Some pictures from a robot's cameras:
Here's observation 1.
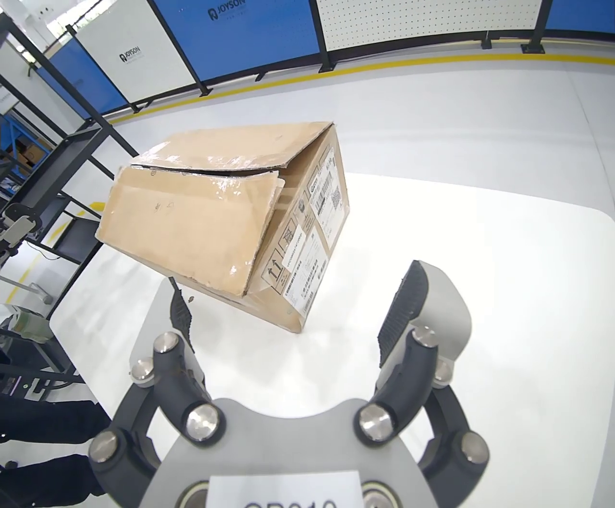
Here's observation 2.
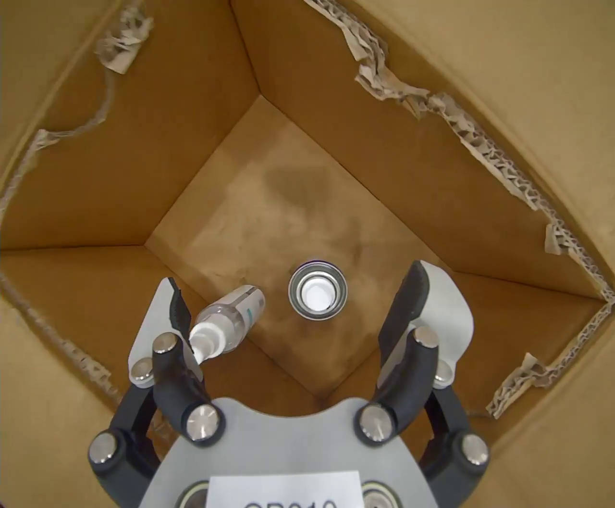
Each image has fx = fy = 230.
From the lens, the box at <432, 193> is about 17 centimeters away.
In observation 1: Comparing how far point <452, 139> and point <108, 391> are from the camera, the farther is point <452, 139>.
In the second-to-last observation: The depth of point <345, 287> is 34 centimeters.
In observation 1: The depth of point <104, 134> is 68 centimeters.
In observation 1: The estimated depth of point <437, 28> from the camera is 151 centimeters.
